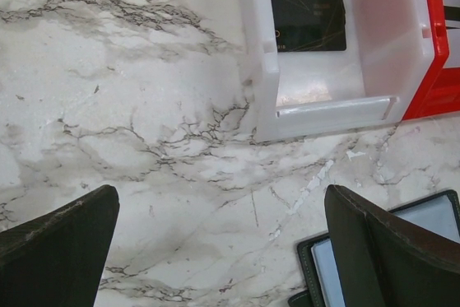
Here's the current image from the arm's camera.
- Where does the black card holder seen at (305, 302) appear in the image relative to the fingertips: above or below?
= below
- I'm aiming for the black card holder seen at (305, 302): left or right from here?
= right
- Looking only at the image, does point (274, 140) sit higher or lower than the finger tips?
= higher
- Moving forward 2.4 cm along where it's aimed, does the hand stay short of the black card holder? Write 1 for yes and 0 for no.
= 0
